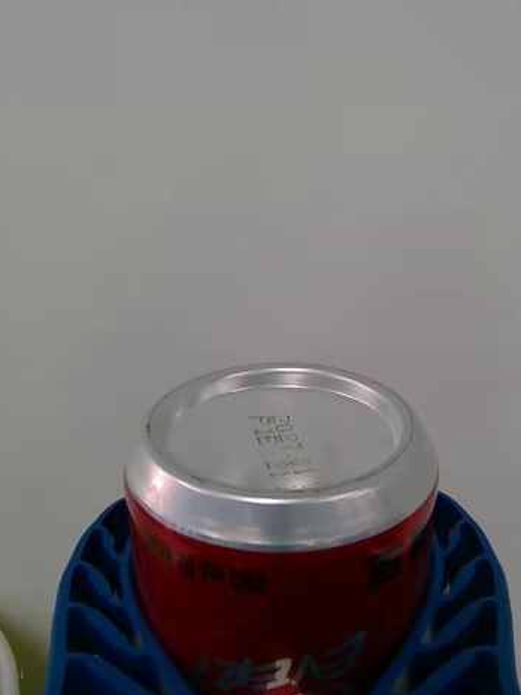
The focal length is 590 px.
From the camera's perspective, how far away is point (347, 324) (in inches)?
8.24

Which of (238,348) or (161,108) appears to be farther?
(238,348)

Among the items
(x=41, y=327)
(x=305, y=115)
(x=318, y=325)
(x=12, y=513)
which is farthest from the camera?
(x=12, y=513)

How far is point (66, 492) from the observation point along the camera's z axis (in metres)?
0.263

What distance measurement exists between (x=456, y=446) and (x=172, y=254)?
0.125 meters

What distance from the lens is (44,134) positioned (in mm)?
216

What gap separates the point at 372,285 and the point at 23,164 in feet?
0.460

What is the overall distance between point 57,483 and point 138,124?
0.156 m

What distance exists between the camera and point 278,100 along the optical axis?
191 millimetres

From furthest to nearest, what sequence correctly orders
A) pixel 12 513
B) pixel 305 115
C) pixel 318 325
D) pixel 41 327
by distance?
pixel 12 513 → pixel 41 327 → pixel 318 325 → pixel 305 115

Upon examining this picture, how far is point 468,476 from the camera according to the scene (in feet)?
0.707

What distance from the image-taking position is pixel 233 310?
218mm

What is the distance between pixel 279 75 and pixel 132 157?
0.061 m

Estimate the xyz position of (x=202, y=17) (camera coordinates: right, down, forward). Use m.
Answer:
(-0.020, -0.111, 0.189)

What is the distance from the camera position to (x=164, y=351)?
0.230 m

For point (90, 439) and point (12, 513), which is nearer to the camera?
point (90, 439)

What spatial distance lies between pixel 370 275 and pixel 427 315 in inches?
0.95

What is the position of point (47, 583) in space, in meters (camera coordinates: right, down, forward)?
(-0.102, 0.112, 0.290)

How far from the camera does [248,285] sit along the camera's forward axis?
0.213 meters

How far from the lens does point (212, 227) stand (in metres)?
0.210

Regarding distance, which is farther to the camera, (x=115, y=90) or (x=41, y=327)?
(x=41, y=327)

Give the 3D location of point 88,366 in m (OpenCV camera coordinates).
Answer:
(-0.069, 0.007, 0.239)

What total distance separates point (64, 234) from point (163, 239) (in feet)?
0.134
